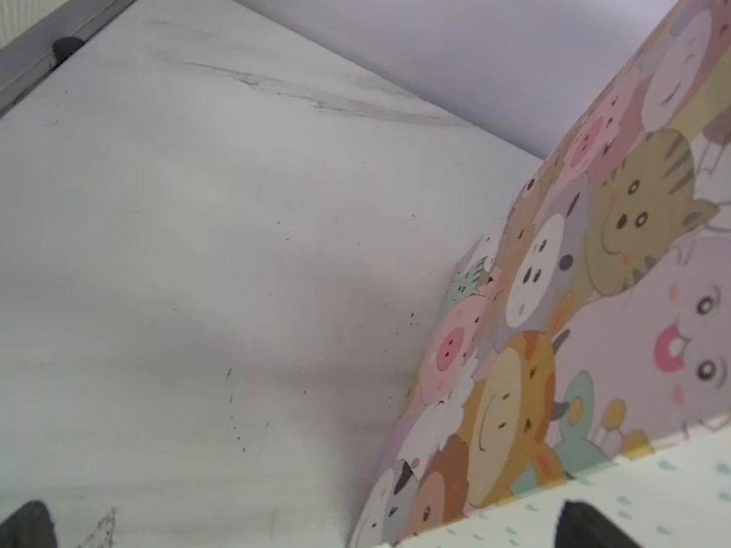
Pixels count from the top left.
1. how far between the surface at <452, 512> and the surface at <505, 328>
6.9 cm
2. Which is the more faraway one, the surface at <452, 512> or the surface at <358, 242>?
the surface at <358, 242>
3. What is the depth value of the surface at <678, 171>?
14.1 cm
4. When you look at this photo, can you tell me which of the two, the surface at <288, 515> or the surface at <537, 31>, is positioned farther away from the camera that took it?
the surface at <537, 31>
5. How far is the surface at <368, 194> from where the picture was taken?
38.2 cm
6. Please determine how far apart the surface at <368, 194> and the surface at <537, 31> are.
20.8 cm
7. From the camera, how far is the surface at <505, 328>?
20.8 cm
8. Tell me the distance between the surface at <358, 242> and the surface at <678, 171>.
23.3 cm
